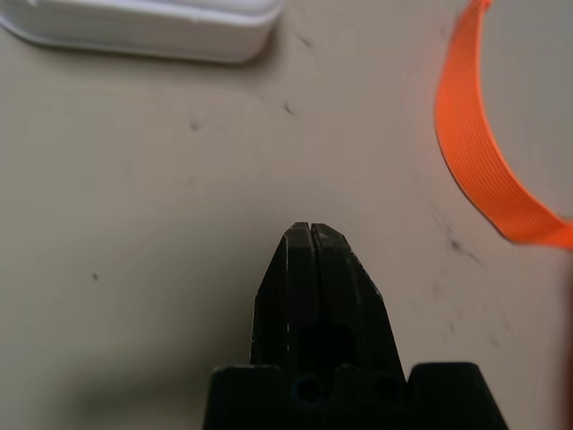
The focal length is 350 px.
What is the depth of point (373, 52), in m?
0.158
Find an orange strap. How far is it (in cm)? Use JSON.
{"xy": [474, 135], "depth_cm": 15.3}
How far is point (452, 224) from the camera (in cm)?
15.8
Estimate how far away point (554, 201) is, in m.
0.181
